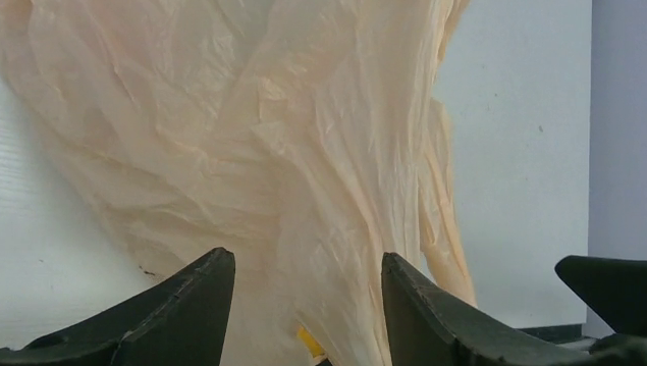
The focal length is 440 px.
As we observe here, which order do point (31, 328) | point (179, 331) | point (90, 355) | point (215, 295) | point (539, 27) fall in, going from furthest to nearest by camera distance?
point (539, 27) > point (31, 328) > point (215, 295) > point (179, 331) > point (90, 355)

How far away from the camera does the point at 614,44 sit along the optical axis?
863mm

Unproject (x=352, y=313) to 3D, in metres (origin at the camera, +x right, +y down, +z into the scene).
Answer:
(0.012, 0.054, 0.179)

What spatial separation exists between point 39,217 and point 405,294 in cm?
29.2

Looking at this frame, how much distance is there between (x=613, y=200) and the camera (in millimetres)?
813

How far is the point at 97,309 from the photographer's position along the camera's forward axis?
31.8 cm

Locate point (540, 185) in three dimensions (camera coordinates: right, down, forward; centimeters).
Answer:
(34.8, 0.4, 70.6)

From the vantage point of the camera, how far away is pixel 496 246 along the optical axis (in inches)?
24.69

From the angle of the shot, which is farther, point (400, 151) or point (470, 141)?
point (470, 141)

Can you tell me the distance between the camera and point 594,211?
0.834m

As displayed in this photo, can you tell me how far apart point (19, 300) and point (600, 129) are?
3.106 ft

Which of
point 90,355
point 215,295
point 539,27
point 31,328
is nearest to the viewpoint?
point 90,355

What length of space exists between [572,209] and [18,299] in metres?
0.802

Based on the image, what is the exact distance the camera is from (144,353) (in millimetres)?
76

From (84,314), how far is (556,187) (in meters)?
0.714

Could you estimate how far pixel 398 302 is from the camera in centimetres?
11.4

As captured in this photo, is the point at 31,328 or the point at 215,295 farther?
the point at 31,328

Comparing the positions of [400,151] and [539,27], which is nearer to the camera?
[400,151]

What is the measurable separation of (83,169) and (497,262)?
1.792 feet

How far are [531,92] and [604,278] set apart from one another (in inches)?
20.20

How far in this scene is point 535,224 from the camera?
27.27 inches

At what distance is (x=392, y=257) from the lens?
135 mm

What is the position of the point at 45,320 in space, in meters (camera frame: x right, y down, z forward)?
(-0.194, 0.096, 0.298)
